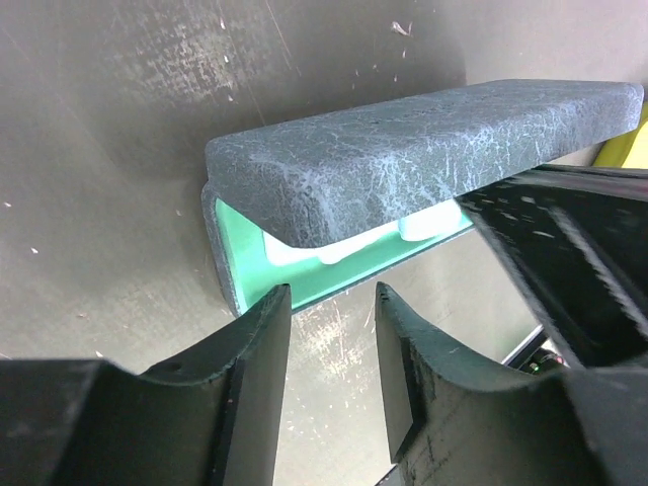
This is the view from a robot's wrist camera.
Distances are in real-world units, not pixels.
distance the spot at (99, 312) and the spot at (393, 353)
11.3 centimeters
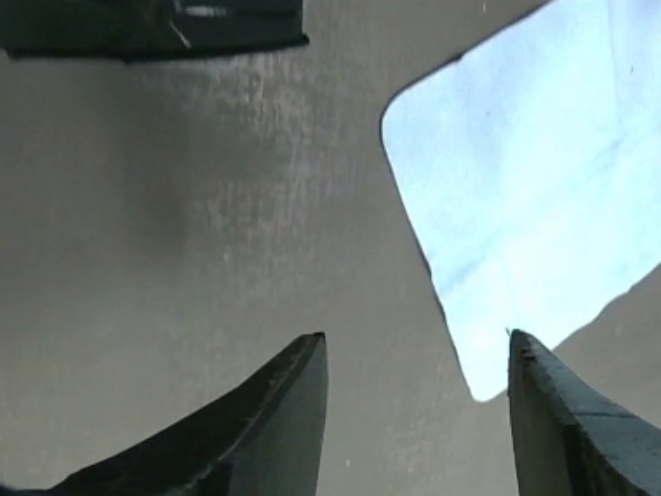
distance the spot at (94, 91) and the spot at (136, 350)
6.6 centimeters
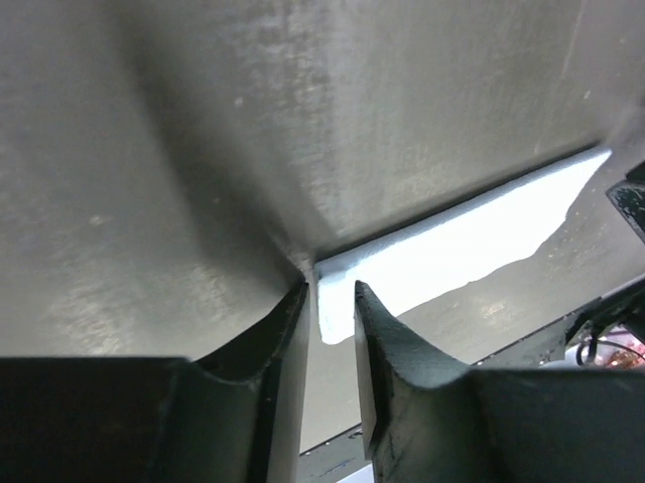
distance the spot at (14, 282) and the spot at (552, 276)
29.6 centimeters
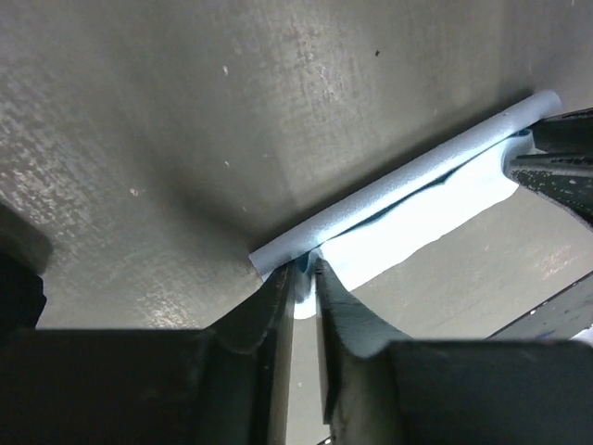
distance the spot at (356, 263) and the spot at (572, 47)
12.6 centimeters
